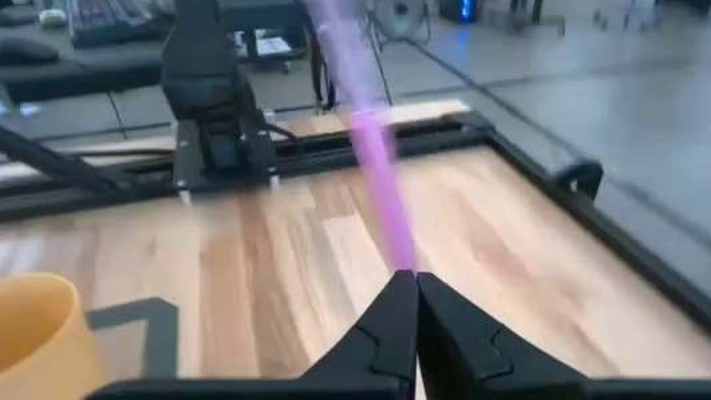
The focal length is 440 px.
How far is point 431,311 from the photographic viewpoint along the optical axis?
82 mm

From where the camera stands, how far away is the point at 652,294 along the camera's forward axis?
37.7 centimetres

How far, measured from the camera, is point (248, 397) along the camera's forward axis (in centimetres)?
3.5

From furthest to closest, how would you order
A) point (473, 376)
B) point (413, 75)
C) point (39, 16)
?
point (413, 75) → point (39, 16) → point (473, 376)

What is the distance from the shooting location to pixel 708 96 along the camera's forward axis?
2.964m

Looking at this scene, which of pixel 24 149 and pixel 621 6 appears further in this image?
pixel 621 6

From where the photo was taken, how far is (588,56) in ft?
12.236

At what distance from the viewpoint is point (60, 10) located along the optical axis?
1032 mm

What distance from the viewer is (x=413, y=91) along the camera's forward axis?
3.165 metres

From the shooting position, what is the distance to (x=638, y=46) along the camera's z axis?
3.990 metres

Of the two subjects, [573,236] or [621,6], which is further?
[621,6]

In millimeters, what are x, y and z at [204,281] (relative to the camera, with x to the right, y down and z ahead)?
(-143, 78, 415)

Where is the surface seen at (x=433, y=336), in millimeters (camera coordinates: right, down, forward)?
(15, 26, 81)

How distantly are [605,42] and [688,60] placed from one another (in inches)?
29.31

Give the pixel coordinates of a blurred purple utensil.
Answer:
[371,147]

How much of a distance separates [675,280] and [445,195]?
0.246 m

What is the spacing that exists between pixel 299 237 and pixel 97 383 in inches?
9.00

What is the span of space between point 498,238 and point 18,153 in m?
0.511
